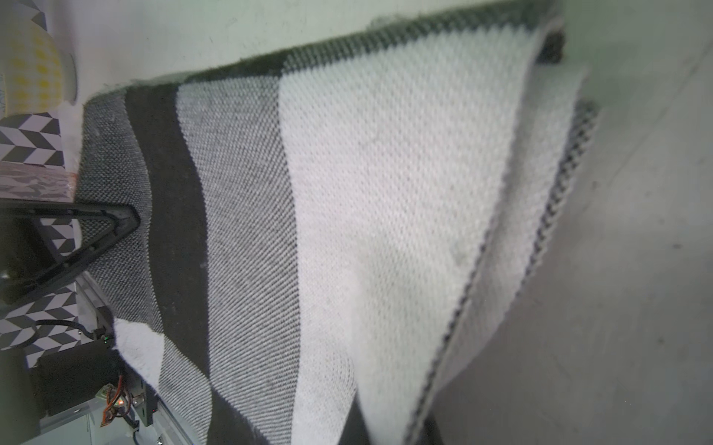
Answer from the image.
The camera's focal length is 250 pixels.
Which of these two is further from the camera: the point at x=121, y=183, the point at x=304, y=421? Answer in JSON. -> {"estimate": "point at x=121, y=183"}
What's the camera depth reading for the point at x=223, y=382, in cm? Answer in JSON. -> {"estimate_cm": 14.2}
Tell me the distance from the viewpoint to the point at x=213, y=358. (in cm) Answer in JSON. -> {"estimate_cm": 14.4}
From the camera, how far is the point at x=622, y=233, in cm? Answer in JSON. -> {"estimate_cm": 6.5}
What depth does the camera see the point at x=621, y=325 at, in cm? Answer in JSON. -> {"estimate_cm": 6.7}
